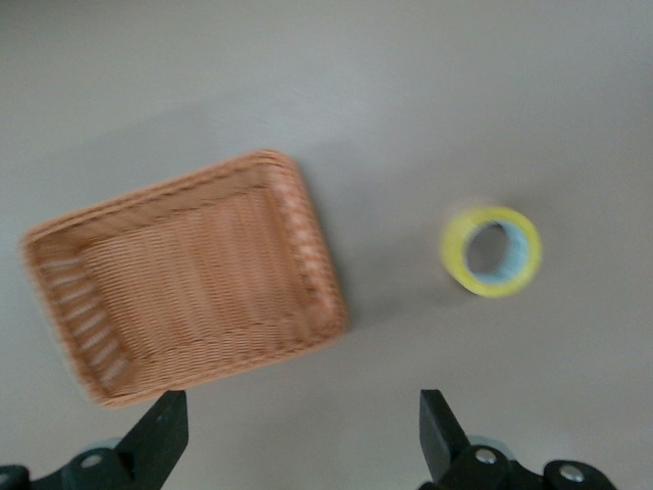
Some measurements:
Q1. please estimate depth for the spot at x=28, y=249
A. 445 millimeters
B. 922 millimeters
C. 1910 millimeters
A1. A.

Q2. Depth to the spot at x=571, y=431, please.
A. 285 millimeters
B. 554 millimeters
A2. B.

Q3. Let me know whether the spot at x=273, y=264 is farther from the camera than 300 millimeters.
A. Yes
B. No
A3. A.

